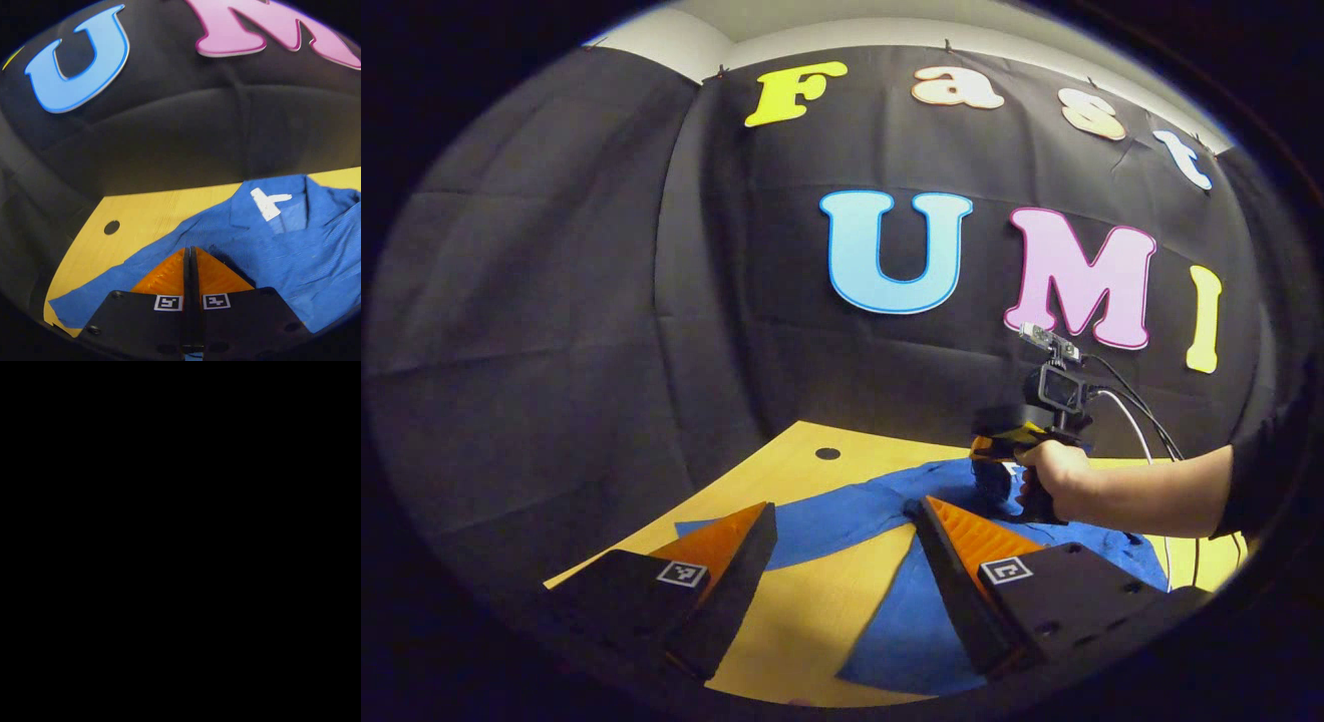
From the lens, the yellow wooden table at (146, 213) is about 39.9 centimetres away.
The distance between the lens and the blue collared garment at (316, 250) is 15.9 centimetres.
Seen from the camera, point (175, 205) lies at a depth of 39.2 centimetres.
